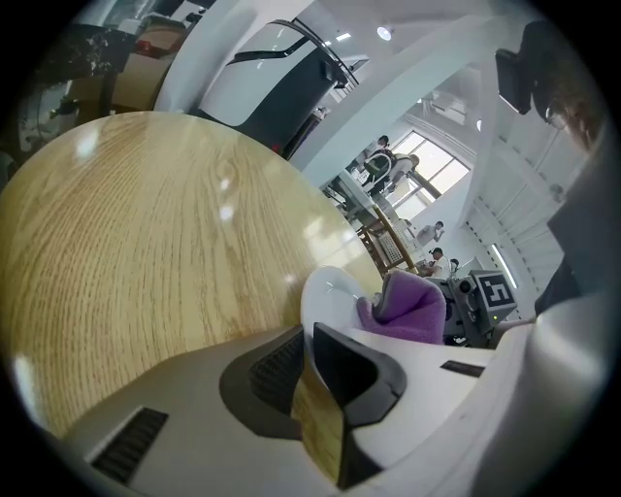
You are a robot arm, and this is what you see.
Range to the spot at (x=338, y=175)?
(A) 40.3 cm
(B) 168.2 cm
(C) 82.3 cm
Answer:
(C)
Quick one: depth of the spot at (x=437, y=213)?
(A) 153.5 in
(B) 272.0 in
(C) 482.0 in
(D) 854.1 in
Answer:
(A)
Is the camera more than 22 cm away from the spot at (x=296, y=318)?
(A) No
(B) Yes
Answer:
(A)
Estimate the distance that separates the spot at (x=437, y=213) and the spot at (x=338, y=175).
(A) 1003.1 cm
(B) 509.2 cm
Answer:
(B)
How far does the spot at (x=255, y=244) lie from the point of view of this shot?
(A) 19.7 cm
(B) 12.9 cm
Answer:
(B)
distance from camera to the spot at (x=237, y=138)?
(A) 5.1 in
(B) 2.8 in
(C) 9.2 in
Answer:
(C)
